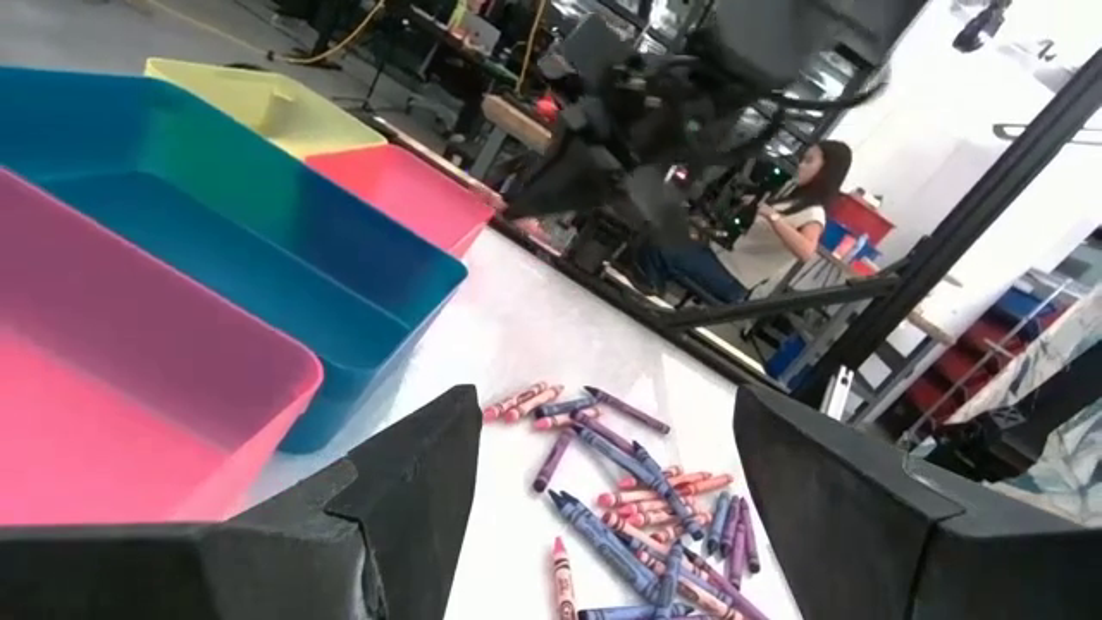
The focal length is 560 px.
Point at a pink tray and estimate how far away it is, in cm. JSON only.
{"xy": [381, 173], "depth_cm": 57.6}
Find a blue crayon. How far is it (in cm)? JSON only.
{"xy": [575, 514], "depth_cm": 36.4}
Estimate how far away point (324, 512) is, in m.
0.06
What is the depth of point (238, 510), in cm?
24.2
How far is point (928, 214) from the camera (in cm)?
478.9
